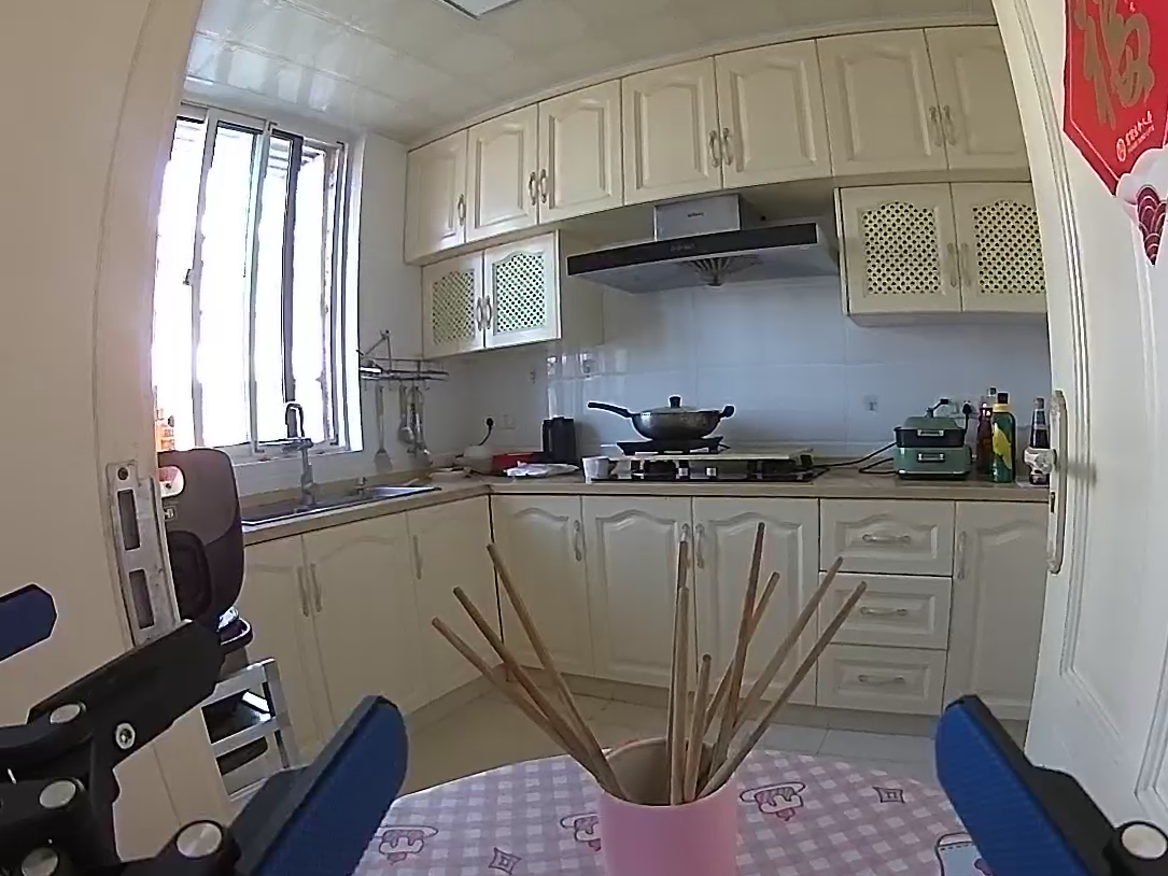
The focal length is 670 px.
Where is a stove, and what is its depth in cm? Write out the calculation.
Pixel: (704, 461)
Edge pixels: (618, 460), (814, 460)
Apparent size = 814 - 618 = 196 px
True size ~ 67.3 cm
Depth = focal length * true size / apparent size = 670 * 67.3 / 196 = 230.1 cm
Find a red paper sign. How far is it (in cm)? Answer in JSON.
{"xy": [1153, 67], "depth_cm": 34.7}
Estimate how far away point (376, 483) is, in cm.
249.1
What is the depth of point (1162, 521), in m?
0.486
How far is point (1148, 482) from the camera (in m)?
0.524
